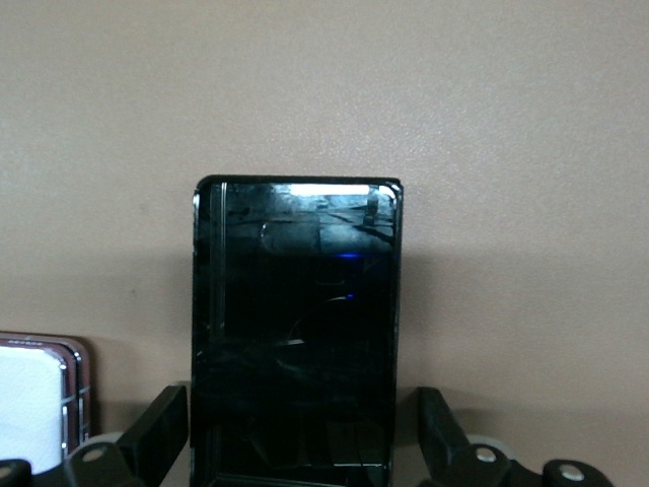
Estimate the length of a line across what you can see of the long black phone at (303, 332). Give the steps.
True span ≈ 6.7 cm
Endpoints: (192, 330), (398, 334)
Span in pixels = √((398 - 192)² + (334 - 330)²) = 206 px
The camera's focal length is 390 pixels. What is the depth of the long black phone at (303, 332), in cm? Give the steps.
Distance from the camera = focal length · true span / span in pixels = 390 · 6.7 / 206 = 12.7 cm
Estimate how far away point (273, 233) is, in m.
0.126
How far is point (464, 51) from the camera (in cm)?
13.2
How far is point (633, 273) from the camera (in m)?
0.134
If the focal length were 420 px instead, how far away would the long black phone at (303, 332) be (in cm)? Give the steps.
Distance from the camera = focal length · true span / span in pixels = 420 · 6.7 / 206 = 13.7 cm
